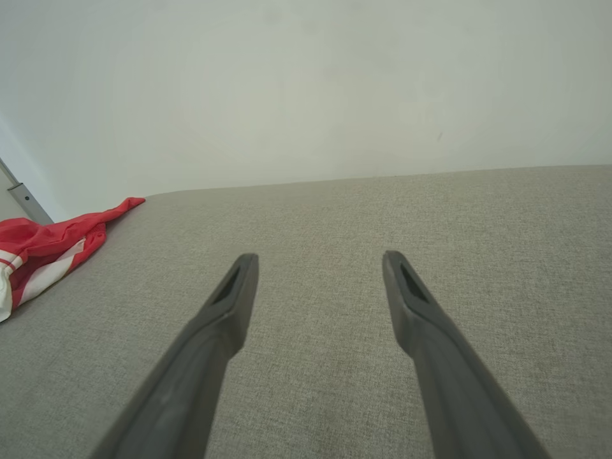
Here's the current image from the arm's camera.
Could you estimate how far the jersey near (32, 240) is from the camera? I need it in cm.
Approximately 36.5 centimetres.
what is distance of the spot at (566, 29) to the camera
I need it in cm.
Approximately 34.7 centimetres.
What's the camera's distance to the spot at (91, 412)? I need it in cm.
Approximately 21.7 centimetres.
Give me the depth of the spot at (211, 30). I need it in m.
Approximately 0.527 metres.
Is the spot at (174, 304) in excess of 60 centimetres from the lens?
No.
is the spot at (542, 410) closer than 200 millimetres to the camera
Yes.
